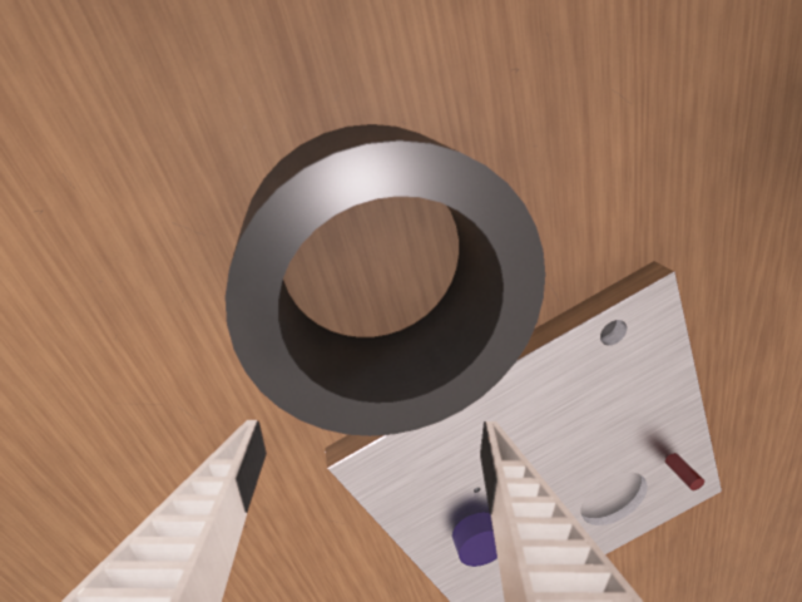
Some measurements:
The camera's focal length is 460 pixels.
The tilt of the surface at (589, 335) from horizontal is 0°.
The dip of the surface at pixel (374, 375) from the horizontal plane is 90°.
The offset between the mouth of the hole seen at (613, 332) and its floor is 8 mm.
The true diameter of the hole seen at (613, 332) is 14 mm.
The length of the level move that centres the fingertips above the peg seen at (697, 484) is 220 mm.
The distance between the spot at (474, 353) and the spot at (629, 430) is 142 mm.
